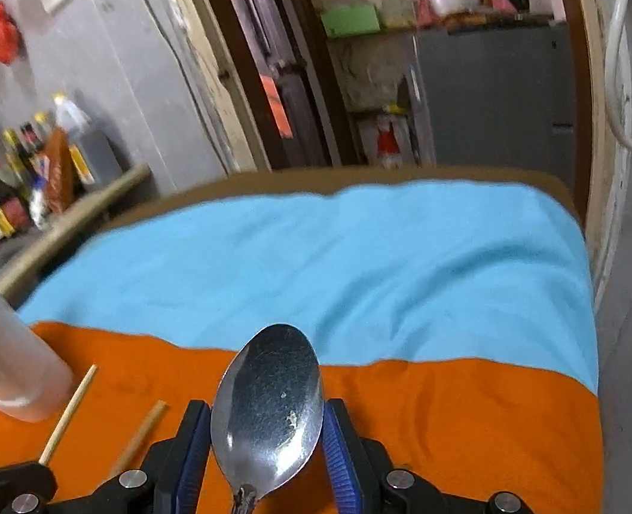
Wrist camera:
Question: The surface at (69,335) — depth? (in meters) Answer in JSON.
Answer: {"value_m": 0.247}

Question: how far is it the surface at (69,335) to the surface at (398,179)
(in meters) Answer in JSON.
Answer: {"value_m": 0.299}

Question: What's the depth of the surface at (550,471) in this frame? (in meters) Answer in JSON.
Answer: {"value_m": 0.111}

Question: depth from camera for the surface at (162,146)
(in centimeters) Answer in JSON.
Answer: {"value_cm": 71.3}

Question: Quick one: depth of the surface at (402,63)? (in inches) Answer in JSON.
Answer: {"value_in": 61.9}

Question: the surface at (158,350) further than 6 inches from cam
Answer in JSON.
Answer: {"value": true}

